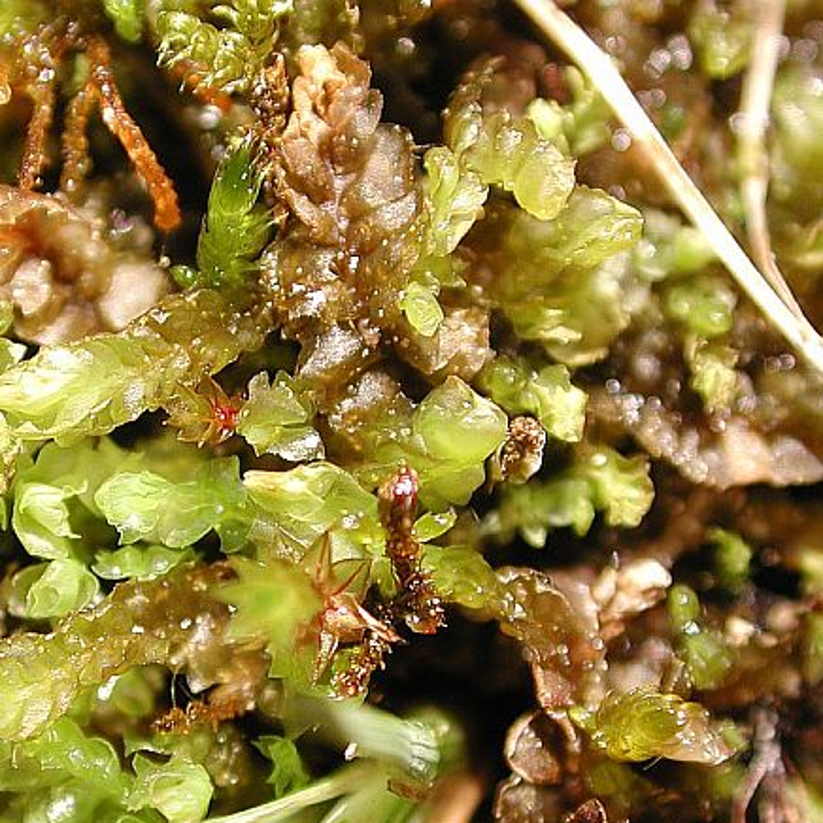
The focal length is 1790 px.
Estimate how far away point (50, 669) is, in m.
0.050
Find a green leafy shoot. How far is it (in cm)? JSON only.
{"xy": [68, 657], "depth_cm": 5.0}
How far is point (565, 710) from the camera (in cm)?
5.3
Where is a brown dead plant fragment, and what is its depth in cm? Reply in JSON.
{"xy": [342, 219], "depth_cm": 5.2}
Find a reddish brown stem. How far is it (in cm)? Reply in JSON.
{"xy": [133, 138], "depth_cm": 5.3}
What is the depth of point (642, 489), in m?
0.054
